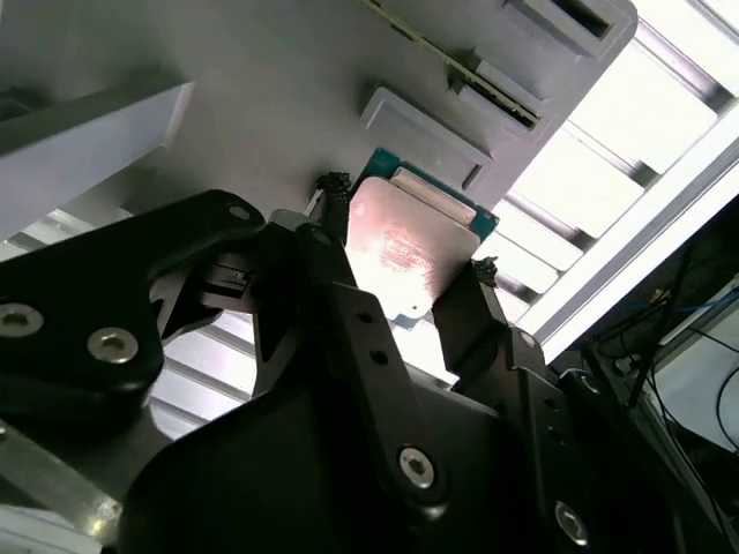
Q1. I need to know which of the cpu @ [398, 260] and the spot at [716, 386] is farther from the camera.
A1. Farther: the spot at [716, 386]

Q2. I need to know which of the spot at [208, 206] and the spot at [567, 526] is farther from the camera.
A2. Farther: the spot at [208, 206]

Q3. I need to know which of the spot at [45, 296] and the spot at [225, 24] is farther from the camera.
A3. Farther: the spot at [225, 24]

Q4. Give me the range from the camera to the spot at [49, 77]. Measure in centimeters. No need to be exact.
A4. It's roughly 19 centimeters from the lens.

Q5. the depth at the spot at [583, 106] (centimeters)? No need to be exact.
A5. I'd estimate 19 centimeters.

